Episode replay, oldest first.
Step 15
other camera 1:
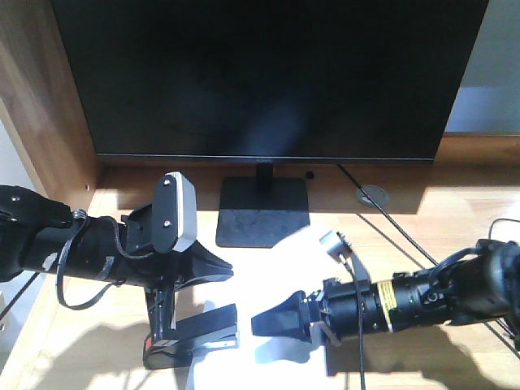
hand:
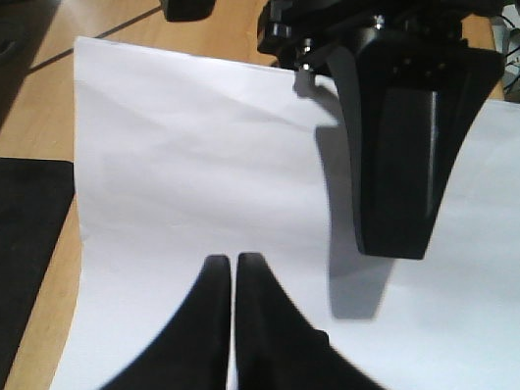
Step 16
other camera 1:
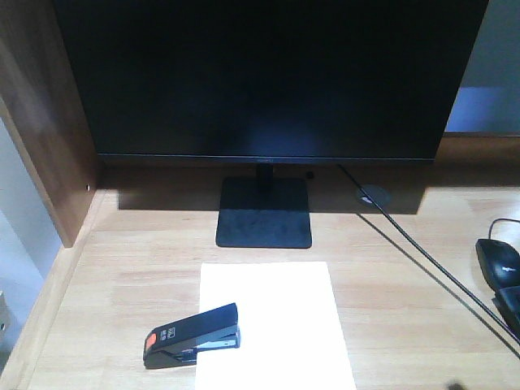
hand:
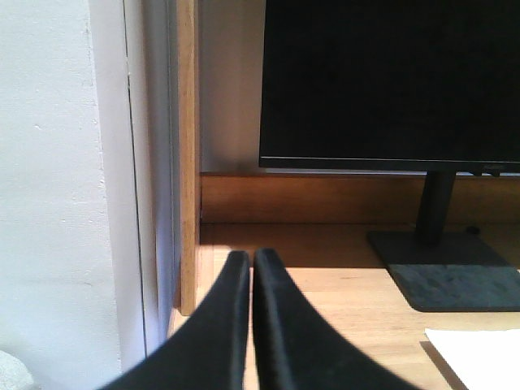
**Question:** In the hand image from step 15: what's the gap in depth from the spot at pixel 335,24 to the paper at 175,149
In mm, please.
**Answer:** 107 mm

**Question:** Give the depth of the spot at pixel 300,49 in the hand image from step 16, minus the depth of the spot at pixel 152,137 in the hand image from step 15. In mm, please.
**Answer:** 120 mm

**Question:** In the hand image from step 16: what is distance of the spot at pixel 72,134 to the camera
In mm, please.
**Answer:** 353 mm

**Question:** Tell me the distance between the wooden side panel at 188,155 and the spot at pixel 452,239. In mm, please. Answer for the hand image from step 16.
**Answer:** 449 mm

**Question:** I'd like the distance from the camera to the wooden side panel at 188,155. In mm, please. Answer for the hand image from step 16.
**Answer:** 374 mm

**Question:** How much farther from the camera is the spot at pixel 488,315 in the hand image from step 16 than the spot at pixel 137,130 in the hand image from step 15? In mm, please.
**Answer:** 177 mm

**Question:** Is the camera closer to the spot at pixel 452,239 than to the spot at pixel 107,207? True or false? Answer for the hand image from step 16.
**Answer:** false

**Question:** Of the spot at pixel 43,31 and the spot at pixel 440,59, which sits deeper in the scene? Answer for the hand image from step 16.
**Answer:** the spot at pixel 440,59

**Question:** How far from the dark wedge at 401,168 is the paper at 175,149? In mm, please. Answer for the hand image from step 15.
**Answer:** 155 mm

